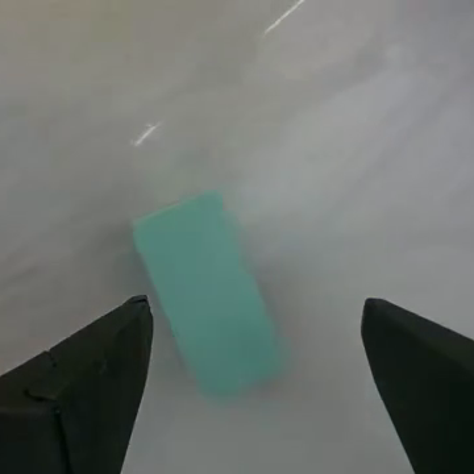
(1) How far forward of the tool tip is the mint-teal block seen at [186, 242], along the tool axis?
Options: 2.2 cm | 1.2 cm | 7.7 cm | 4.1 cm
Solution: 2.2 cm
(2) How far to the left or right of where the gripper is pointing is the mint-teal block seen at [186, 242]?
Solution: 2.0 cm to the left
